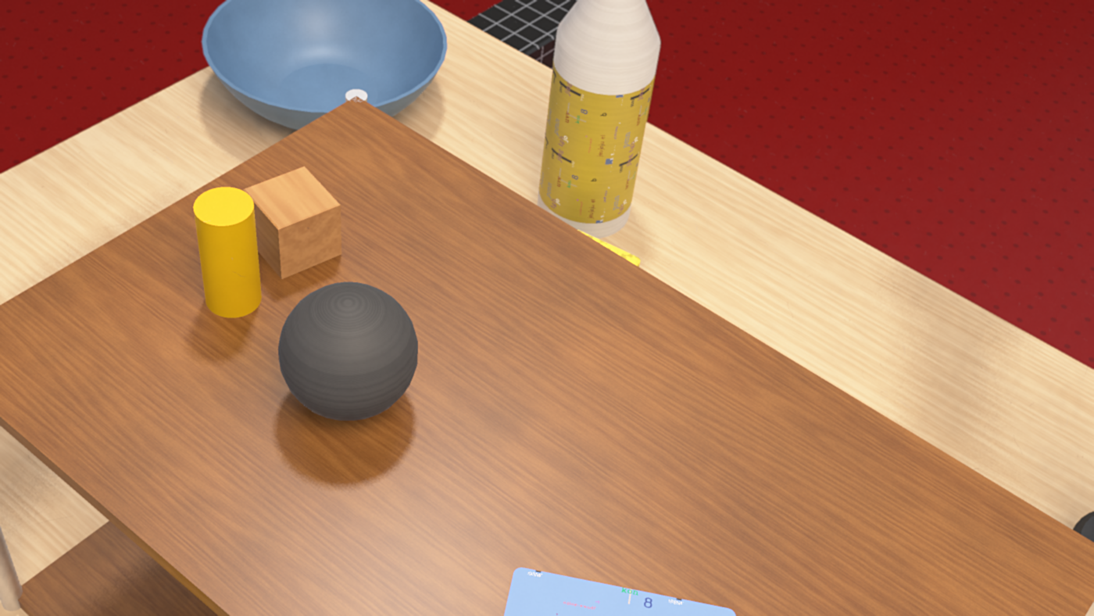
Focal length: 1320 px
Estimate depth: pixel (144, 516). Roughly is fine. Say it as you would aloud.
five hundred seven millimetres

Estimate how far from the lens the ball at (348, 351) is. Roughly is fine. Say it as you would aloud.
five hundred ten millimetres

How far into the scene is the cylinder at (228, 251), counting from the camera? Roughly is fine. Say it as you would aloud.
five hundred fifty-six millimetres

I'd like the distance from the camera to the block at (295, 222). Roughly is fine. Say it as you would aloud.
five hundred eighty-six millimetres

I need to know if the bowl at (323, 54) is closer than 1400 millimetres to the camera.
yes

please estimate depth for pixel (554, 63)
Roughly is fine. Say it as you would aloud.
eight hundred sixty-four millimetres

